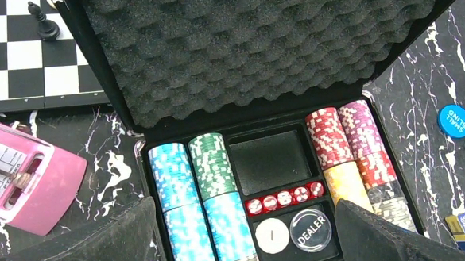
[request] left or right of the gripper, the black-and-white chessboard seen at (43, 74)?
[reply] Should be left.
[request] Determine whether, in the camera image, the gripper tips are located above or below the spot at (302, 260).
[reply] In the camera image, the gripper tips are above the spot at (302, 260).
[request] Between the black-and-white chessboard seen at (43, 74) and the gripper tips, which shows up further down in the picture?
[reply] In the picture, the gripper tips appear further down.
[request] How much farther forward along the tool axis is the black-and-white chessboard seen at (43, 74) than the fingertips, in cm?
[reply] I'd say 22.4 cm.
